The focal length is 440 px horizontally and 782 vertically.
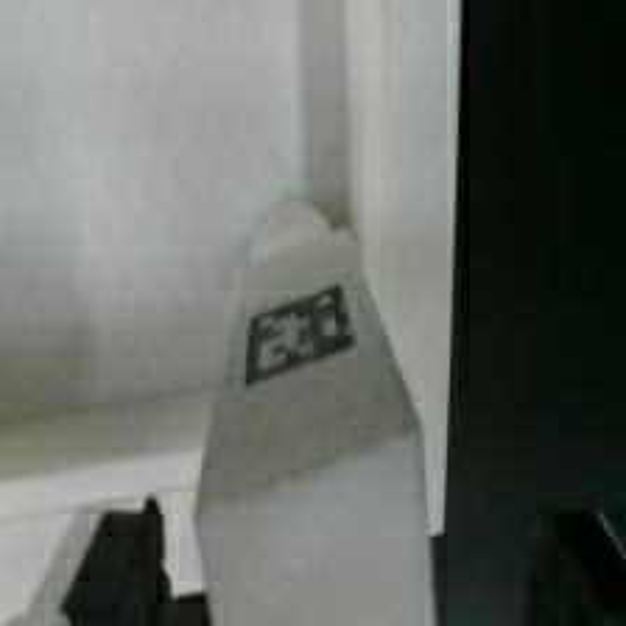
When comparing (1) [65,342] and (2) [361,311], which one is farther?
(1) [65,342]

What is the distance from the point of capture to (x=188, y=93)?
0.136m

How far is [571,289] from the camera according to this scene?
6.55 inches

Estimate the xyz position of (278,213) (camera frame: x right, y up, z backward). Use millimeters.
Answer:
(-13, 17, -144)

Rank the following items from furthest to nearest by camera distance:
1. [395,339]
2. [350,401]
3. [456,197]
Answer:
[456,197] → [395,339] → [350,401]

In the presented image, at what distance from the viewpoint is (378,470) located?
0.198ft

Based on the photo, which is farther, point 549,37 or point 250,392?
point 549,37

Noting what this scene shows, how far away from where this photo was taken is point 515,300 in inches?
6.46

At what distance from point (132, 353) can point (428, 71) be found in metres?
0.106

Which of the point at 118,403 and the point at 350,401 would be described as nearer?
the point at 350,401

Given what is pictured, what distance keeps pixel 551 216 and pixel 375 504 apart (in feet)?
0.426

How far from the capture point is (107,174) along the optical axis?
0.451 feet

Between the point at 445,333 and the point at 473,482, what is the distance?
0.058 m

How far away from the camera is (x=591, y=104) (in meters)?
0.156

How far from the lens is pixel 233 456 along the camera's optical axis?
6.4 cm

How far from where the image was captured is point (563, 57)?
0.497ft

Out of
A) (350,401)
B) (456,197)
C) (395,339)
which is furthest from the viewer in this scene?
(456,197)

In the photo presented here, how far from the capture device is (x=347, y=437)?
6.2 centimetres

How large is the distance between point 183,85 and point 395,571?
0.352 ft

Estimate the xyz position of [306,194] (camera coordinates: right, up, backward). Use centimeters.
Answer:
(-0.4, 2.1, -14.6)

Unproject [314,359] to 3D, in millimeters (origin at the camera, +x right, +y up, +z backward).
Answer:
(-1, -5, -78)

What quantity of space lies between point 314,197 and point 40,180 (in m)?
0.084
